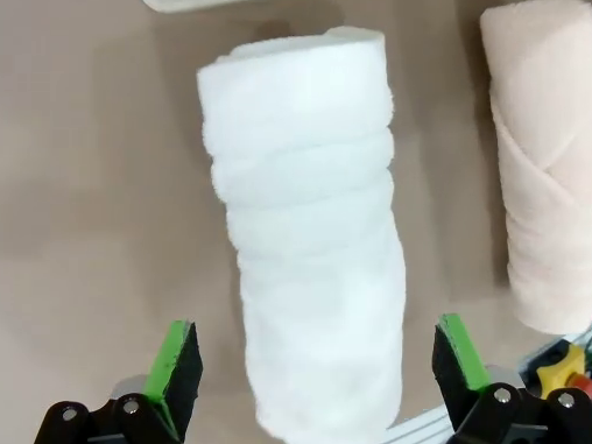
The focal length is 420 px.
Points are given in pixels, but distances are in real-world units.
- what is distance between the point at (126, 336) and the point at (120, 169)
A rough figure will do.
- It's about 0.10 m.
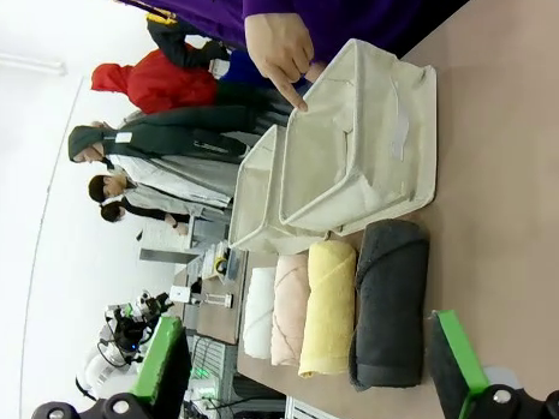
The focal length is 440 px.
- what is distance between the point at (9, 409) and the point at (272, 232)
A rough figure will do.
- It's about 5.06 m.
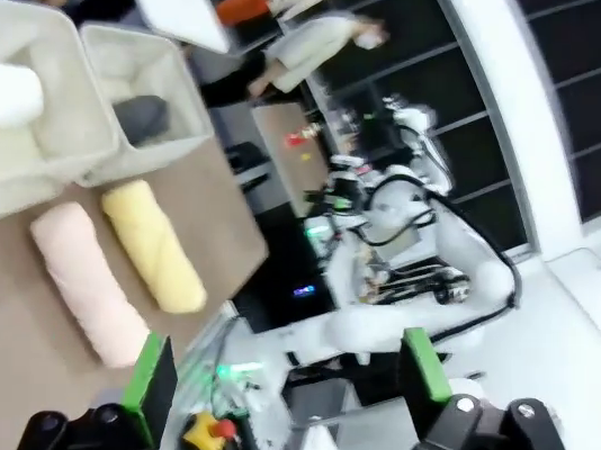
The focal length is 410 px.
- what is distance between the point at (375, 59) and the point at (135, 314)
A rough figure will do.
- It's about 4.03 m.
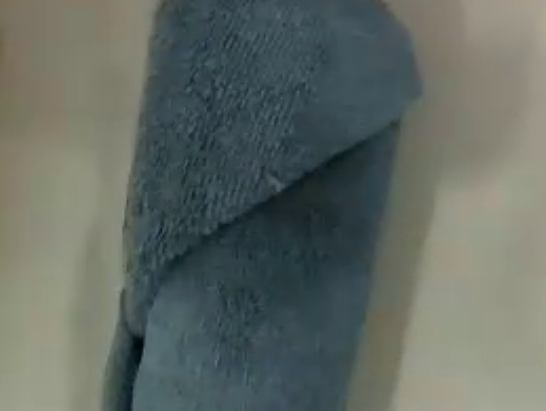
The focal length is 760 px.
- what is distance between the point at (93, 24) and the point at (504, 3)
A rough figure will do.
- It's about 0.15 m.
